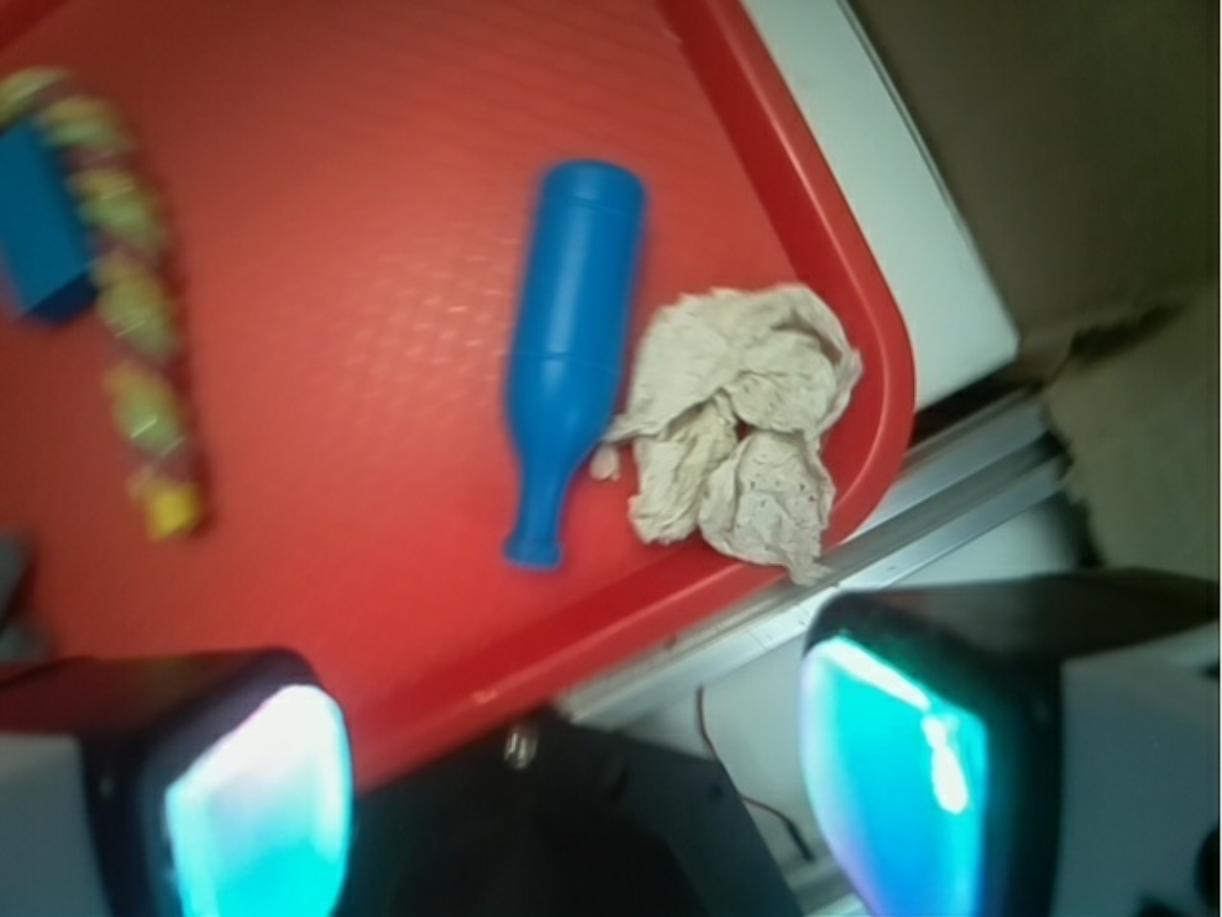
(1) Estimate the actual length of the blue bottle at (x=564, y=344). Answer in centimeters.
Solution: Approximately 10.9 centimetres.
(2) I need the width of the blue bottle at (x=564, y=344). Answer in centimeters.
Solution: About 3.1 centimetres across.
(3) what is distance between the blue bottle at (x=564, y=344) and the white paper at (x=739, y=426)
Answer in centimeters.
Solution: They're about 5.3 centimetres apart.
